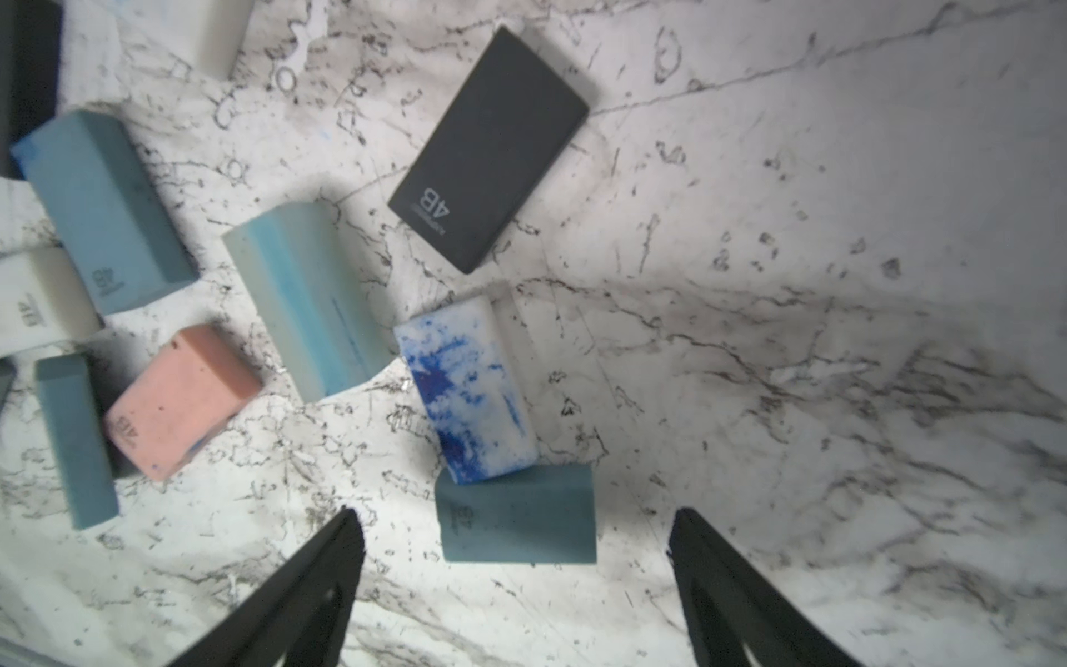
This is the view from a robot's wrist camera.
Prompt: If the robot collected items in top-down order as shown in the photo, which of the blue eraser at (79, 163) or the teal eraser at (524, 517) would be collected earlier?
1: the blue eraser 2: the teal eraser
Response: 1

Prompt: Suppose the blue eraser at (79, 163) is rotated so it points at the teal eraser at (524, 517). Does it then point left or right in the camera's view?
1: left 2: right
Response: 2

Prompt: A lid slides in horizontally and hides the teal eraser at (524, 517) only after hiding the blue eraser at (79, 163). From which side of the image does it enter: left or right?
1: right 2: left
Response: 2

